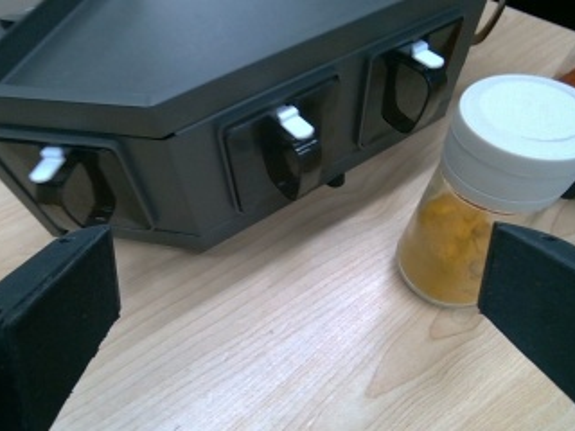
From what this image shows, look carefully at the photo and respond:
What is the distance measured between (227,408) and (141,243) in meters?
0.135

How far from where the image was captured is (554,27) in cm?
46.8

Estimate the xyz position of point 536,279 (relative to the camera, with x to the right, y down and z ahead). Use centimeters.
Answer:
(5.1, 1.3, 8.4)

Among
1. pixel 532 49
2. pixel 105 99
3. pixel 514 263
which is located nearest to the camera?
pixel 514 263

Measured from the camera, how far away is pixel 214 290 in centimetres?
26.2

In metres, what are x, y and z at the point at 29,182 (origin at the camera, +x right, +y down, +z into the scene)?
(-0.163, -0.021, 0.233)

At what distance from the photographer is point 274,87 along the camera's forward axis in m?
0.212

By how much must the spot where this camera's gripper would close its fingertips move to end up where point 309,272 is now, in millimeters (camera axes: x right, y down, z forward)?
(15, 31, 155)

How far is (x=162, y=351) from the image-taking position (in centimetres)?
23.7

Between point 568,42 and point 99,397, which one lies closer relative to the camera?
point 99,397

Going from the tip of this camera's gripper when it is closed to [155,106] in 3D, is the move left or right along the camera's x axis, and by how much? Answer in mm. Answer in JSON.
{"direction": "left", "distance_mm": 62}

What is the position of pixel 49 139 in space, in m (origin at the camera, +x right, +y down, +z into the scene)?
(-0.129, -0.041, 0.201)

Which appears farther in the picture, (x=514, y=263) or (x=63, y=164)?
(x=63, y=164)

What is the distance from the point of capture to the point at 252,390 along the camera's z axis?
22.3 centimetres

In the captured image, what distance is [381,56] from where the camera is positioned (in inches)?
9.93

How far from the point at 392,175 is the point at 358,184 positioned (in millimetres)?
30

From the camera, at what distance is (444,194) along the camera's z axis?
20.7cm

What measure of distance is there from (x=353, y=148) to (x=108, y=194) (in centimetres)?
18.2

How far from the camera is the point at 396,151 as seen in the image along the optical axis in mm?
340

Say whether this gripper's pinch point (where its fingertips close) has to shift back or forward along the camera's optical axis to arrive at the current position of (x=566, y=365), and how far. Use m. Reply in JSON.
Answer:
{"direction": "back", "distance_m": 0.035}

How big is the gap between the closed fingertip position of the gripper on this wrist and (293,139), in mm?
99

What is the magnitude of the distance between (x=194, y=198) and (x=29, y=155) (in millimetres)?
97

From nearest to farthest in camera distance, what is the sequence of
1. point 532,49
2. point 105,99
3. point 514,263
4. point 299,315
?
point 514,263 → point 105,99 → point 299,315 → point 532,49

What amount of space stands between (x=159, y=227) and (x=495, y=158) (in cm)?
19.7

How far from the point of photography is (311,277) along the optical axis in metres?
0.266

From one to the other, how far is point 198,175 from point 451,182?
13.3cm
